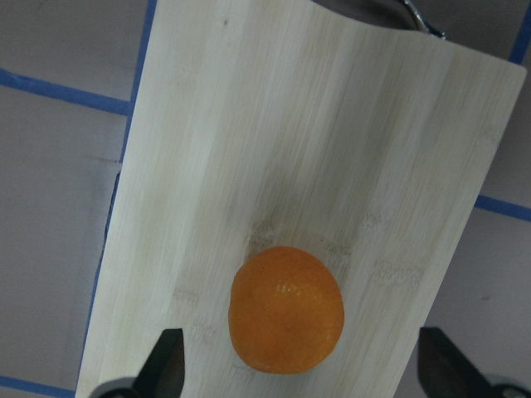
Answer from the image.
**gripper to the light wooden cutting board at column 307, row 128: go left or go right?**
Right

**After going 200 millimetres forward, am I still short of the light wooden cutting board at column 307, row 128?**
No

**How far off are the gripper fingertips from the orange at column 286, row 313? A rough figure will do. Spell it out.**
Forty-seven millimetres

